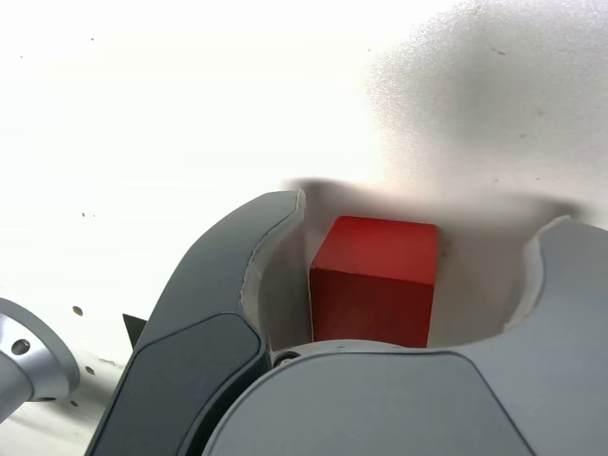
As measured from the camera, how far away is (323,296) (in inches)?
4.86

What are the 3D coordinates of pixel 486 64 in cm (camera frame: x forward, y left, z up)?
(11.4, -5.8, 5.1)

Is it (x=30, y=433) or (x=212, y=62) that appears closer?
(x=212, y=62)

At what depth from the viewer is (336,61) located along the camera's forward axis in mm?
128

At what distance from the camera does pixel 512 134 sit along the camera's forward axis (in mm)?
121

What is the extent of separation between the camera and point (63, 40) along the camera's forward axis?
0.158 metres

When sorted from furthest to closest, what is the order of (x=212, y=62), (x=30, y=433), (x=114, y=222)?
(x=30, y=433)
(x=114, y=222)
(x=212, y=62)

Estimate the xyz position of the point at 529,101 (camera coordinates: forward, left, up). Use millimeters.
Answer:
(115, -72, 40)

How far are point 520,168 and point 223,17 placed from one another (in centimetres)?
11.7

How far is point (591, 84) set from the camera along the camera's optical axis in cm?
10.9

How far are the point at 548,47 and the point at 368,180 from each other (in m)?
0.069

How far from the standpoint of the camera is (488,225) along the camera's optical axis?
0.453 ft

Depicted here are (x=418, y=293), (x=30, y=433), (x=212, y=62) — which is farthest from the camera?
(x=30, y=433)

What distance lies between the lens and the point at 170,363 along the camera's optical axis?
67 millimetres

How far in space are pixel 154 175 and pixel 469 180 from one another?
0.139 meters

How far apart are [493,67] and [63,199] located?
0.711ft

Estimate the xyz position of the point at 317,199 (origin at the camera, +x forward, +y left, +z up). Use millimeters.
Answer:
(156, -7, 12)

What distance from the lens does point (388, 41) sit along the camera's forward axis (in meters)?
0.120

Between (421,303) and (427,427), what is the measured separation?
6.8 cm

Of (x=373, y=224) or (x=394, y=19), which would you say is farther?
(x=373, y=224)

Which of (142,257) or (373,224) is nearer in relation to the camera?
(373,224)

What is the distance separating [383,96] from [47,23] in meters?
0.146

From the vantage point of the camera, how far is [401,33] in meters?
0.118
